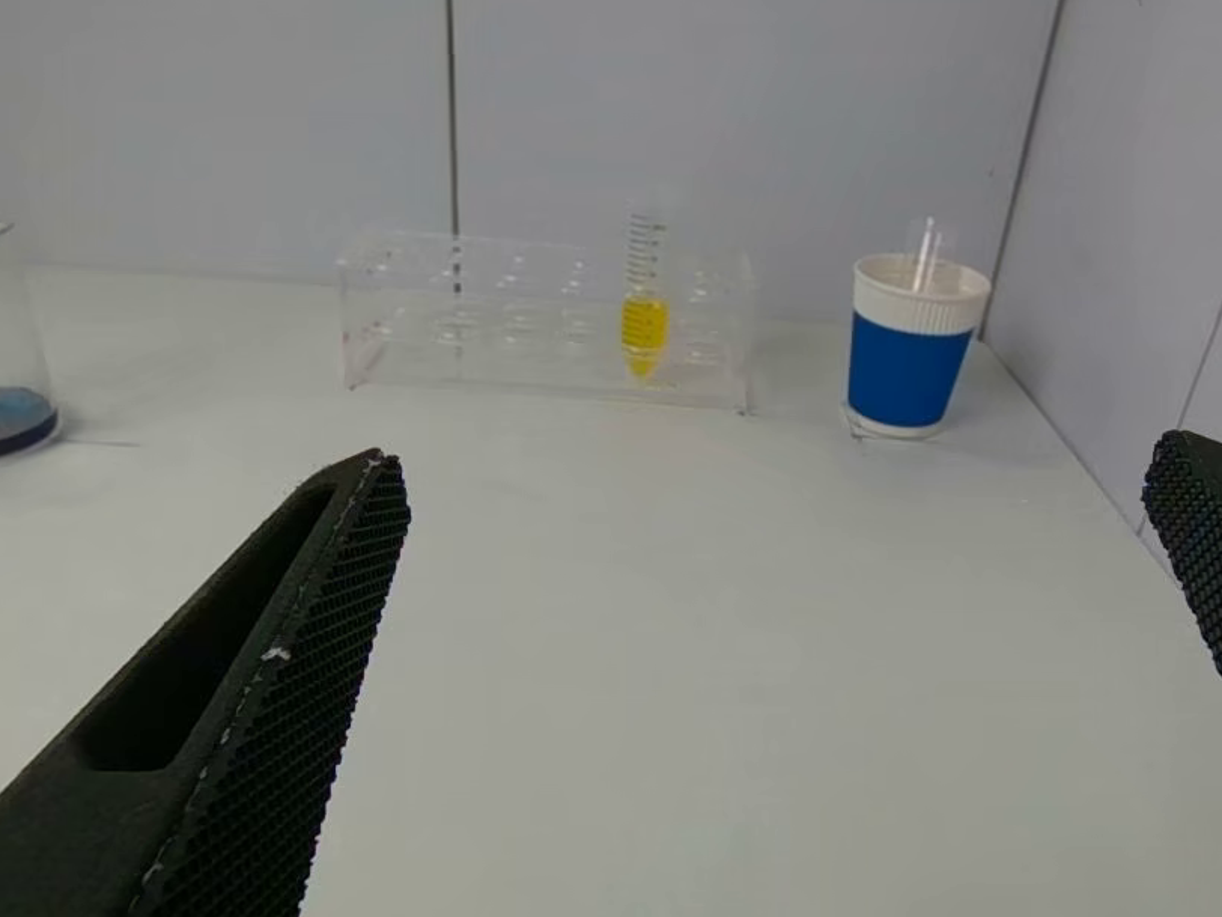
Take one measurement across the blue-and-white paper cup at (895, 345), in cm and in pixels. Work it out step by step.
True size ≈ 6.2 cm
Edges: (851, 338), (963, 357)
Size in the image = √((963 − 851)² + (357 − 338)²) = 114 px
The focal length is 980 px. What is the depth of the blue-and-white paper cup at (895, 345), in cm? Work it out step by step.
Depth = focal length × true size ÷ size in the image = 980 × 6.2 ÷ 114 = 53.3 cm
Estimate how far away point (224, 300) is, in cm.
66.9
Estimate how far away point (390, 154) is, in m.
0.673
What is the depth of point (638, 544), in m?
0.448
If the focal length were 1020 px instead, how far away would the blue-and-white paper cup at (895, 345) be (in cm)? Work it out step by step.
Depth = focal length × true size ÷ size in the image = 1020 × 6.2 ÷ 114 = 55.5 cm
